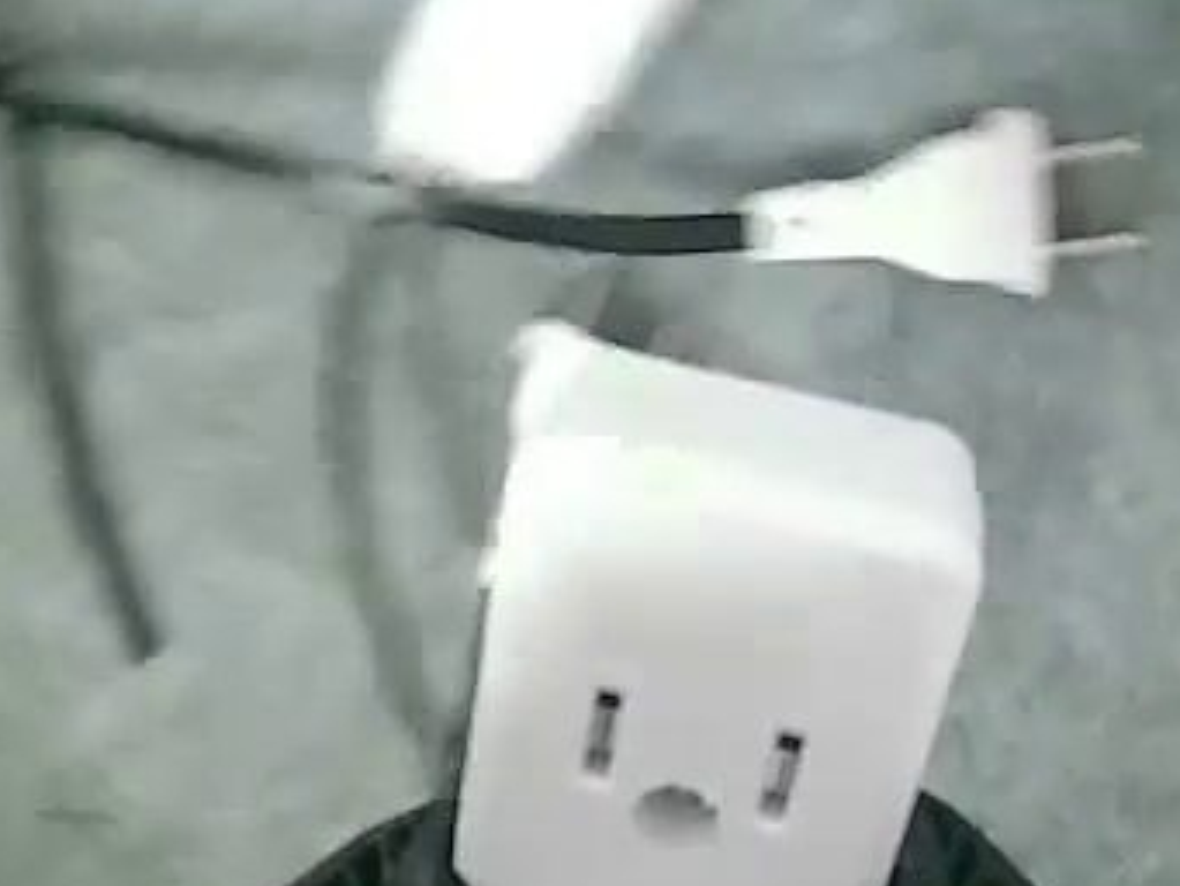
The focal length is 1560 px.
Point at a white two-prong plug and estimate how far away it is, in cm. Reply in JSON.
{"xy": [942, 205], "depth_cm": 21.2}
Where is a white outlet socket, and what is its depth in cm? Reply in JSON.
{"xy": [700, 742], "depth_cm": 11.2}
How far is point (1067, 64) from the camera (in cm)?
21.8
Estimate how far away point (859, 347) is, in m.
0.23
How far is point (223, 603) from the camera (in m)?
0.25
